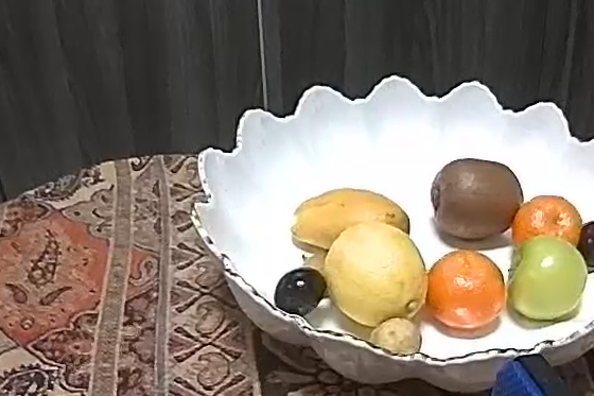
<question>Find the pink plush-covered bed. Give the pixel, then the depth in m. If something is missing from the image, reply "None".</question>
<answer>None</answer>
<question>Find a green apple and give the pixel. If something is missing from the image, reply "None".</question>
<answer>(547, 278)</answer>
<question>Where in the image can you see a white scalloped bowl? If something is missing from the image, reply "None".</question>
<answer>(349, 133)</answer>
<question>Find the kiwi. Give the pixel, then the depth in m. If something is missing from the image, reply "None".</question>
<answer>(476, 196), 0.388m</answer>
<question>Is the lemon more than 0.04m wide, edge to edge? If something is missing from the image, reply "None".</question>
<answer>yes</answer>
